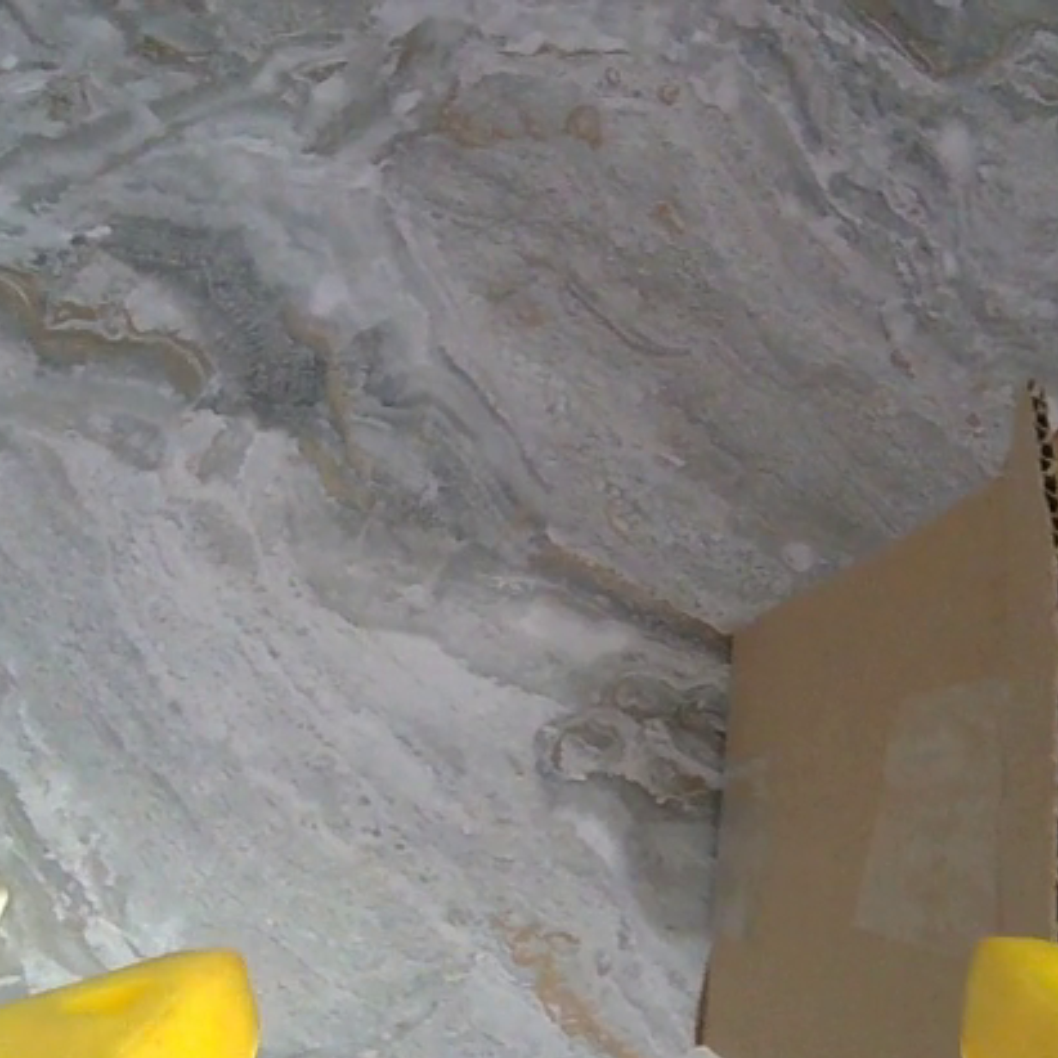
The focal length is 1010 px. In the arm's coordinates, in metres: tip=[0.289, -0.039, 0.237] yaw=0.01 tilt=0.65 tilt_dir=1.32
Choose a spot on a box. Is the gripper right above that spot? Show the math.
Box: at (1054, 662)
Where the gripper would land: (464, 862)
Offset right in the image ≈ 0.072 m
Offset up in the image ≈ 0.037 m
Image right, in the arm's axes = (cos(yaw), sin(yaw)) = (cos(0.01), sin(0.01)) = (1.000, 0.010)
Image up, in the arm's axes = (-sin(yaw), cos(yaw)) = (-0.010, 1.000)
Move = offset right × image right + offset up × image up = 0.072 × (1.000, 0.010) + 0.037 × (-0.010, 1.000) = (0.072, 0.038) m
Goal = tip + move = (0.289, -0.039) + (0.072, 0.038) = (0.361, -0.001) m
Length of the move = √(0.072² + 0.038²) = 0.081 m
Lined up (within 0.02 m)? 0.081 ≥ 0.02, so no
